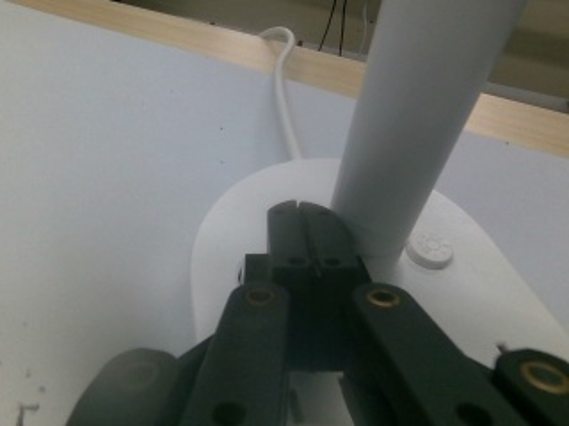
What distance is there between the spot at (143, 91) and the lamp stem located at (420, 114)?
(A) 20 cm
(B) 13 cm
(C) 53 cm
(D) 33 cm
A

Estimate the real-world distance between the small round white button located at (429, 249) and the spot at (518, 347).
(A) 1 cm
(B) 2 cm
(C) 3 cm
C

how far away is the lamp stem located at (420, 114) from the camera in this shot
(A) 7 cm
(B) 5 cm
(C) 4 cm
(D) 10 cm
A

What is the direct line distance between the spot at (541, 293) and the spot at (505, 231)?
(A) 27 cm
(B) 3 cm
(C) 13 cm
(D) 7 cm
B

